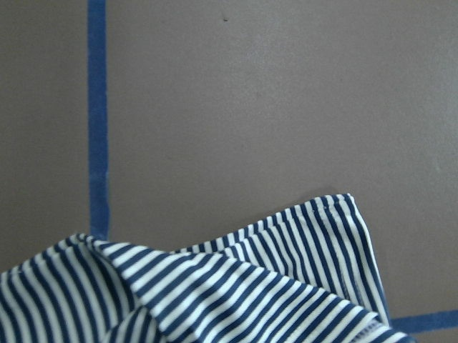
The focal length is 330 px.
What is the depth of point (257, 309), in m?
0.169
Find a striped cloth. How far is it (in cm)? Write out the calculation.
Pixel: (293, 276)
Edge pixels: (12, 269), (376, 268)
Size in pixels = sqrt((376 - 12)^2 + (269 - 268)^2) = 364 px
Physical size: about 18.7 cm
Distance from the camera = focal length * physical size / size in pixels = 330 * 18.7 / 364 = 17.0 cm
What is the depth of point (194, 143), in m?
0.186
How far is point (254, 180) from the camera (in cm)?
18.7
